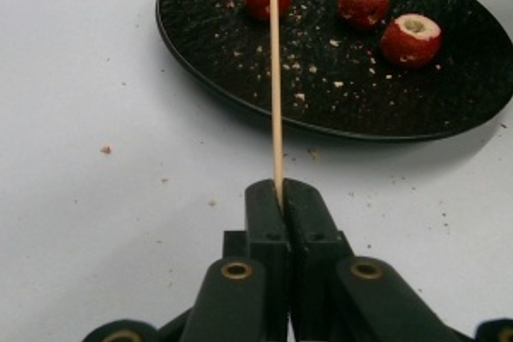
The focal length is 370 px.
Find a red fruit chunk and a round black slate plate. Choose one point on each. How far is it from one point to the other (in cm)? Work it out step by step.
Red fruit chunk: at (411, 36), depth ~ 19.9 cm
Round black slate plate: at (353, 98), depth ~ 19.0 cm
Offset in the image plane ~ 5.0 cm
Depth offset = 19.9 - 19.0 = 0.9 cm
Total distance = sqrt(offset in the image plane**2 + depth offset**2) = sqrt(5.0**2 + 0.9**2) = 5.1 cm
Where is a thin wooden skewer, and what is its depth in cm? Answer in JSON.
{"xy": [281, 197], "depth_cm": 10.2}
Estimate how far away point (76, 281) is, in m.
0.134
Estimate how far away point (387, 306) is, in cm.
6.0
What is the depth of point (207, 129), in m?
0.184
